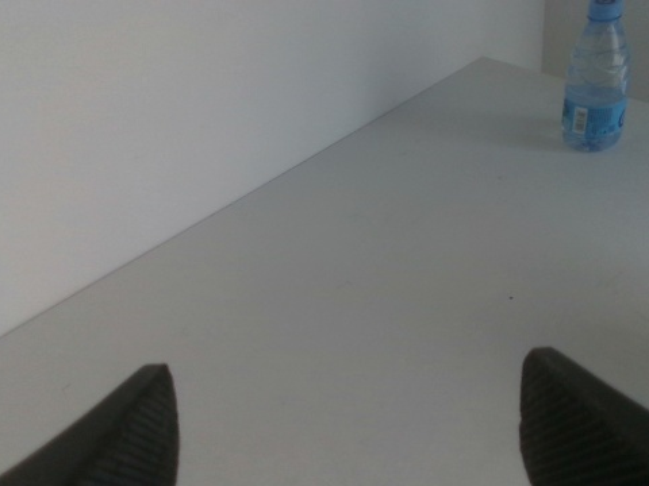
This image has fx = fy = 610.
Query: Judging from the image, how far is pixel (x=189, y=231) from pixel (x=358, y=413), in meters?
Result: 0.333 m.
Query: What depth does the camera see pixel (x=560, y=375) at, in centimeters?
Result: 10.0 cm.
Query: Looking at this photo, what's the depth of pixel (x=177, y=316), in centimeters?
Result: 61.5 cm.
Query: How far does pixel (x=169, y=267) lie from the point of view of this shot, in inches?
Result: 26.6 in.
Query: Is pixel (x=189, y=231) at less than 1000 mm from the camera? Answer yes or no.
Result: Yes.
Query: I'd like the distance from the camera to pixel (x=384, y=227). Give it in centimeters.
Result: 65.5 cm.
